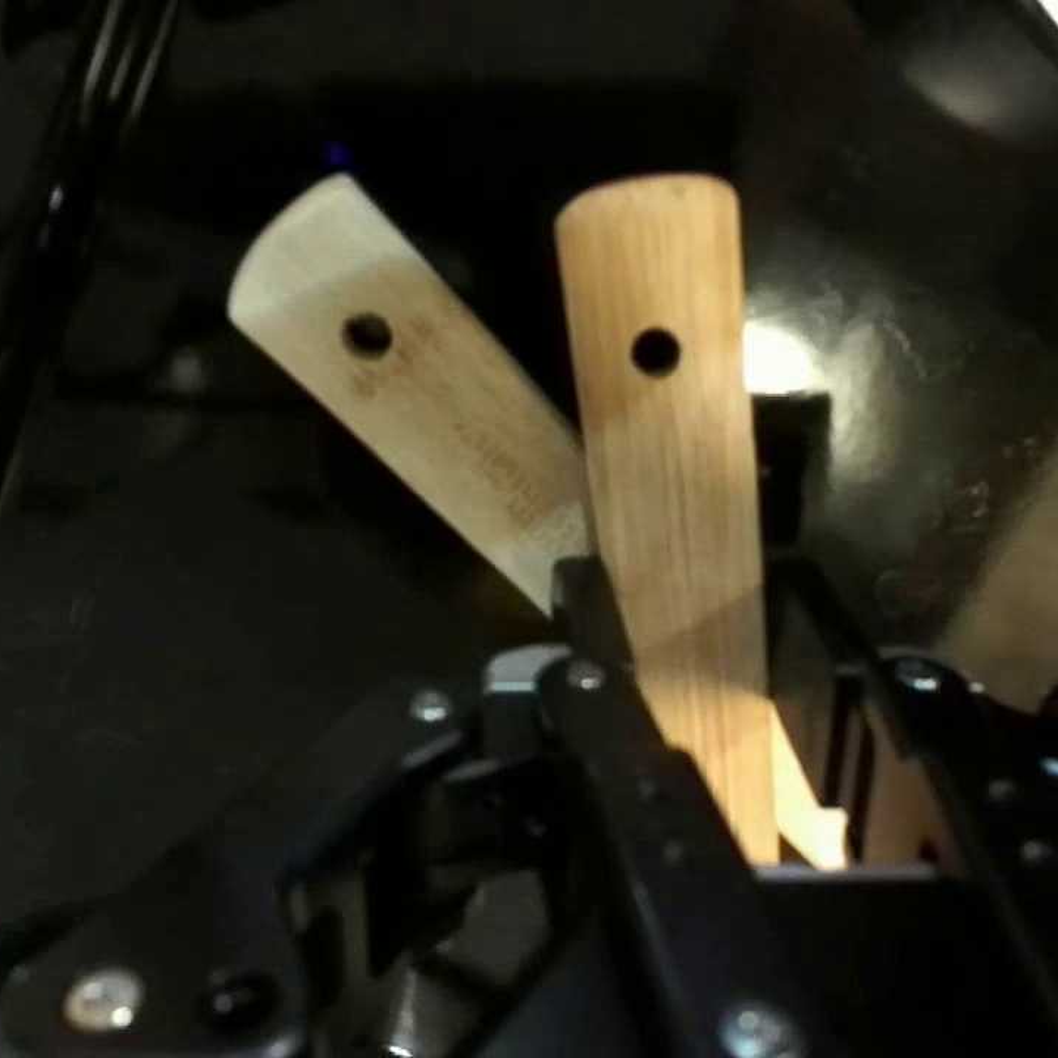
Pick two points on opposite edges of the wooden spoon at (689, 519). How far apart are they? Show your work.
Physical span ~ 2.5 cm
Edges: (594, 526), (758, 515)
Span in pixels = sqrt((758 - 594)**2 + (526 - 515)**2) = 164 px
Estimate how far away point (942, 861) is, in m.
0.098
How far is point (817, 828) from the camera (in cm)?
19.5
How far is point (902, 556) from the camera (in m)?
0.189
